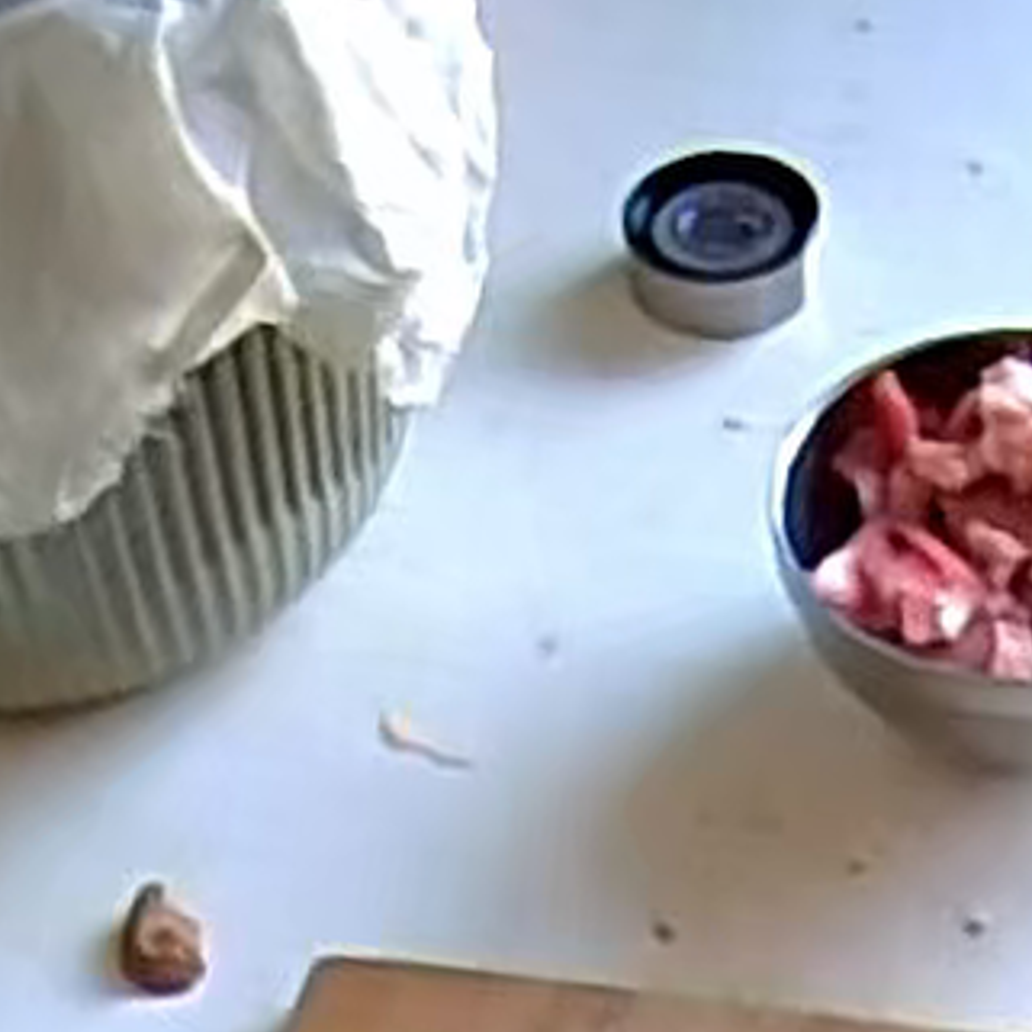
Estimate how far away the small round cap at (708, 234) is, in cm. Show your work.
Opposite edges: (621, 236), (819, 236)
Real size: about 6.9 cm
Size in the image = 819 - 621 = 198 px
Focal length: about 2530 px
Distance from the camera = focal length * real size / size in the image = 2530 * 6.9 / 198 = 88.2 cm
